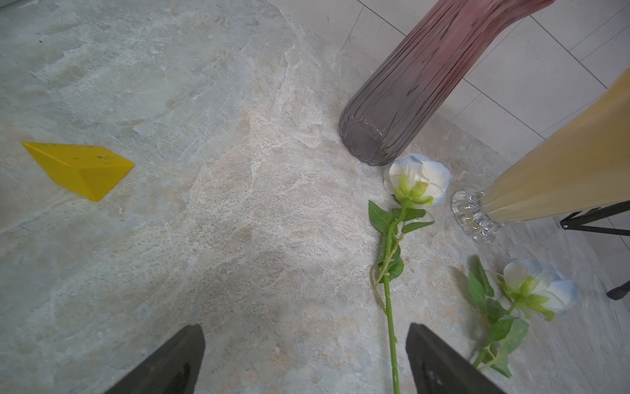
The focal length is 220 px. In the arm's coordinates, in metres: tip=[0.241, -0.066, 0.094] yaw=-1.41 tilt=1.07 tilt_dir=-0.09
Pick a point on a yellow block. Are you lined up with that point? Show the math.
Yellow block: at (82, 168)
Going straight down, the gripper lands at: (257, 338)
Offset right in the picture ~ -0.127 m
Offset up in the picture ~ 0.083 m
Picture right, in the arm's axes = (cos(yaw), sin(yaw)) = (cos(-1.41), sin(-1.41)) = (0.160, -0.987)
Picture up, in the arm's axes = (-sin(yaw), cos(yaw)) = (0.987, 0.160)
Move = offset right * picture right + offset up * picture up = -0.127 * (0.160, -0.987) + 0.083 * (0.987, 0.160) = (0.062, 0.139) m
Goal = tip + move = (0.241, -0.066) + (0.062, 0.139) = (0.303, 0.073) m
Length of the move = sqrt(0.062**2 + 0.139**2) = 0.152 m
Lined up (within 0.02 m)? 0.152 >= 0.02, so no
